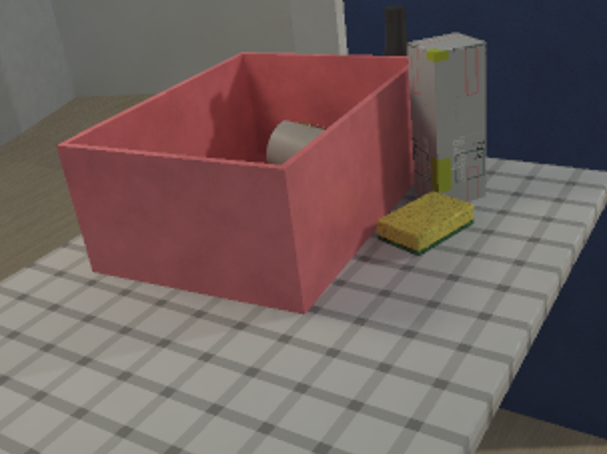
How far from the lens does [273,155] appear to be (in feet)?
3.121

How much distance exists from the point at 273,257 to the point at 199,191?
0.104 metres

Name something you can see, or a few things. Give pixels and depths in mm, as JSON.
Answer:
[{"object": "sponge", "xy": [425, 223], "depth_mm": 866}, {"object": "box", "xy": [449, 115], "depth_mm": 897}]

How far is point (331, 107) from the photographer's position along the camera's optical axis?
109.7cm

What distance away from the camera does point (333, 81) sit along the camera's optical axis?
1.074m

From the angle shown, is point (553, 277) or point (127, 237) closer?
point (553, 277)

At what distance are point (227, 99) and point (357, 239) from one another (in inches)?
14.20

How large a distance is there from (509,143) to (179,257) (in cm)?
86.2

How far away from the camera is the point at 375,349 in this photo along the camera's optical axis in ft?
2.318

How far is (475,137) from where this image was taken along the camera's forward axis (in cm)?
92.4

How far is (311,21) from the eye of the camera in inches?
95.47

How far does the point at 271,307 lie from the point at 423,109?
0.329 m

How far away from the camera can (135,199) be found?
2.666ft

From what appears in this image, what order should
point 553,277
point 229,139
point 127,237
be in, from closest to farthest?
1. point 553,277
2. point 127,237
3. point 229,139

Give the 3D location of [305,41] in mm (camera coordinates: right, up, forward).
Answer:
(7, 644, 2474)

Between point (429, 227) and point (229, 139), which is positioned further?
point (229, 139)

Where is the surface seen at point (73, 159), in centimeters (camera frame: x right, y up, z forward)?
(-26.2, 7.8, 83.0)

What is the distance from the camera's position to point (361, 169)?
0.859m
